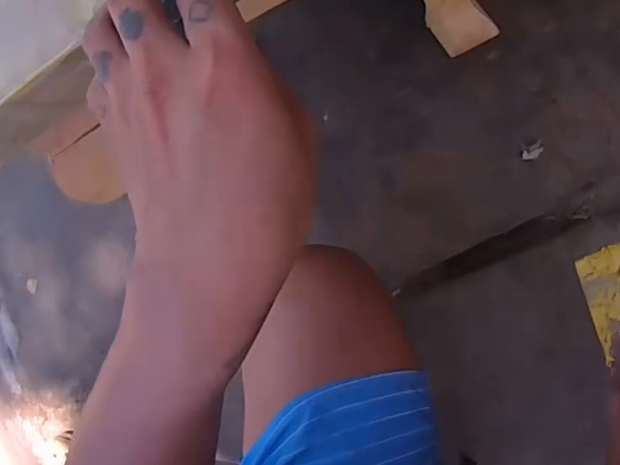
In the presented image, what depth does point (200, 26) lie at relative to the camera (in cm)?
16.1

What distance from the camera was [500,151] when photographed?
66.1cm

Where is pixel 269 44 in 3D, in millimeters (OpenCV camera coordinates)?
(-59, -265, 698)

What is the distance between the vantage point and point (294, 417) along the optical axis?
0.392 m

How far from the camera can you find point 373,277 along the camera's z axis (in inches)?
17.18

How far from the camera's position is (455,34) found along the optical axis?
60.6cm

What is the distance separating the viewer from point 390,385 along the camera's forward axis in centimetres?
39.5

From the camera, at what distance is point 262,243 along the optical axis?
176 mm

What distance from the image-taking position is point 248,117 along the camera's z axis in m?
0.162

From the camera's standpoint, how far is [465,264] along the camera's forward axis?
0.672 meters
